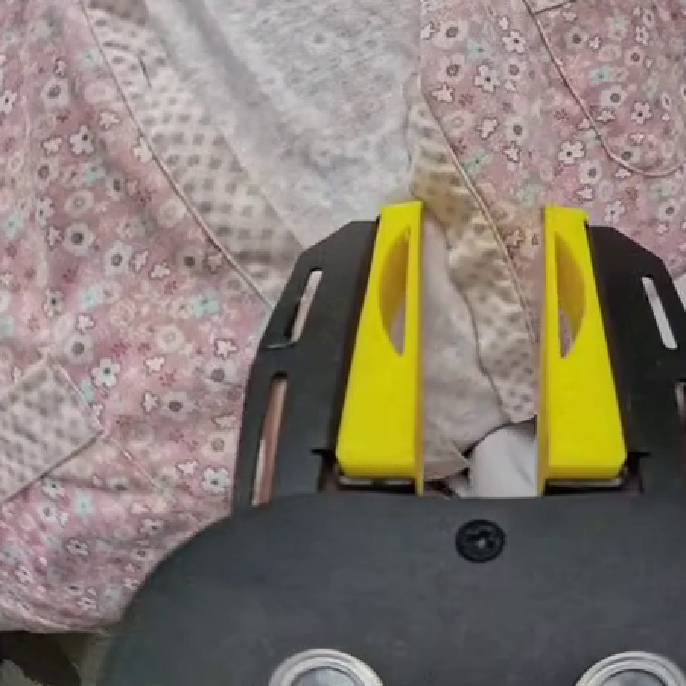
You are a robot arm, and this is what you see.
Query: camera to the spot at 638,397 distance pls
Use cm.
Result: 6.4
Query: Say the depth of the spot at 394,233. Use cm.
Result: 10.5
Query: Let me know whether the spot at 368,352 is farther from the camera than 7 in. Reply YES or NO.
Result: NO.
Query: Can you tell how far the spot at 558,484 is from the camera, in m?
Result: 0.065
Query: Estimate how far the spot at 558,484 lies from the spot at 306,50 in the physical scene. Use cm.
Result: 16.9
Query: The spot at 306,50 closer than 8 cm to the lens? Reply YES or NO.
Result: NO.
